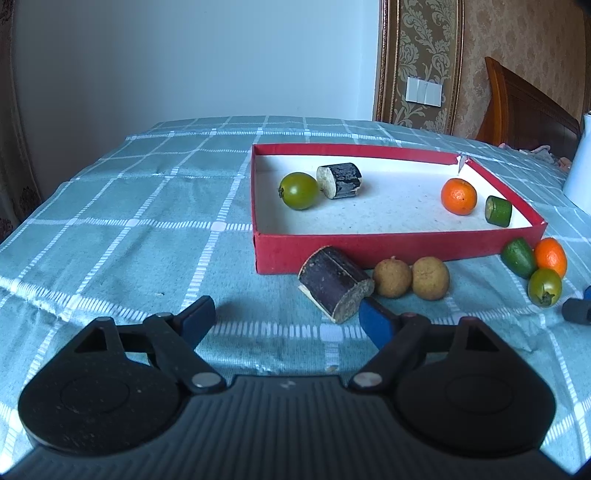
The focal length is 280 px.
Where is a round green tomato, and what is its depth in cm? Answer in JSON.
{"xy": [298, 190], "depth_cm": 23.2}
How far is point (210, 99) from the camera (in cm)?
73.8
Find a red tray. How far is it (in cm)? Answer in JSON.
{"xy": [397, 215], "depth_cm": 25.1}
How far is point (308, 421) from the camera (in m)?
0.05
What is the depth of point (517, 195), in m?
0.25
